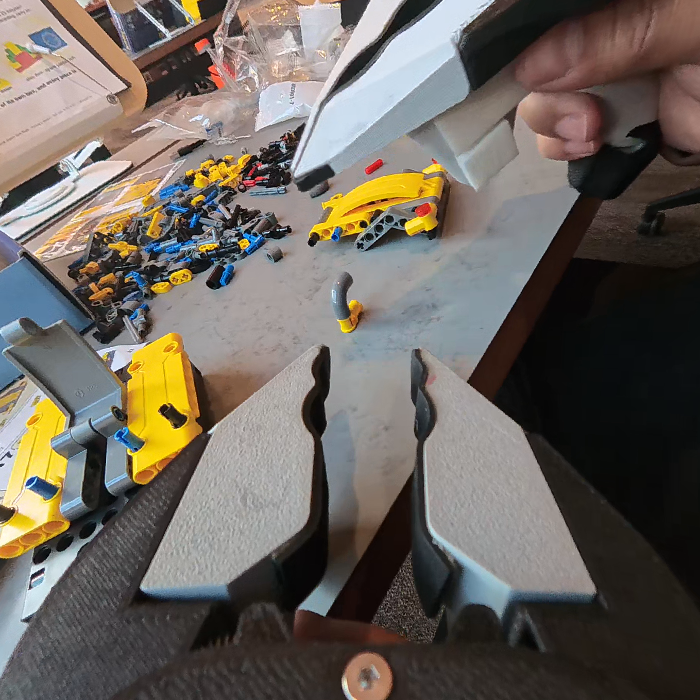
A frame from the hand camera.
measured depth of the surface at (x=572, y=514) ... 2.8 inches
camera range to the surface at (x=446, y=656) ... 1.9 inches
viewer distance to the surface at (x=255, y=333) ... 9.1 inches
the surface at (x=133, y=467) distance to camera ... 5.5 inches
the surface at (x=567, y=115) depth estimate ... 6.7 inches
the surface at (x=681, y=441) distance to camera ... 7.8 inches
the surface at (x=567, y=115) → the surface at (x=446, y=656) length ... 7.7 inches
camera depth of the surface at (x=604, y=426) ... 9.0 inches
